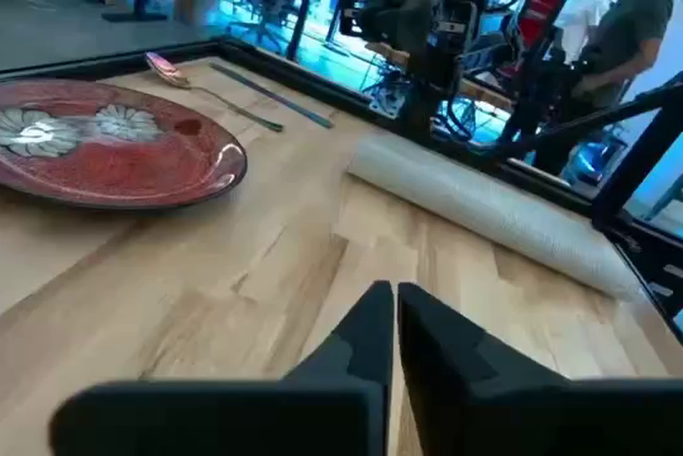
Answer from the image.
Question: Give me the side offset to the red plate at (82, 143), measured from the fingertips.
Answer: Left by 26 cm

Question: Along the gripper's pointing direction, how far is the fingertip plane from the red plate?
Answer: Approx. 27 cm

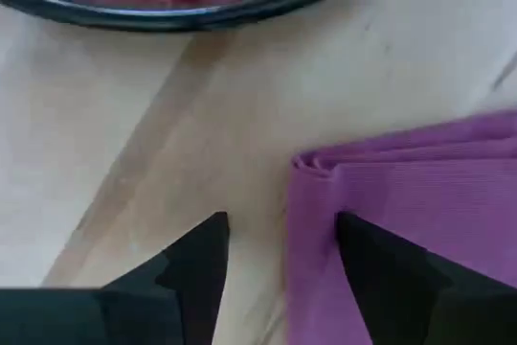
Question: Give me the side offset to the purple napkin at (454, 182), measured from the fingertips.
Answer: Right by 6 cm

